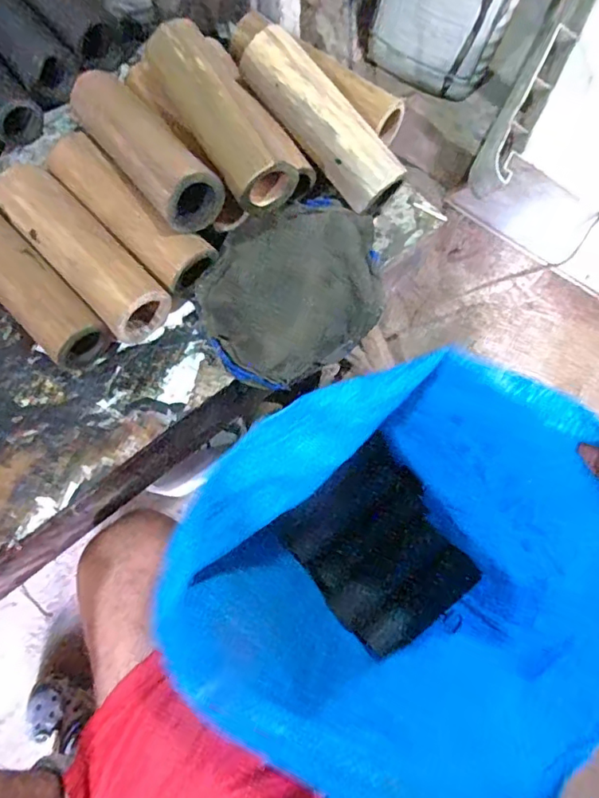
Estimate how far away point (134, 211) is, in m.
0.458
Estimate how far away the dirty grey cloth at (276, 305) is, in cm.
49.1
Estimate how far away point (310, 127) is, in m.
0.465
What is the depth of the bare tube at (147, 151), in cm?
46.2
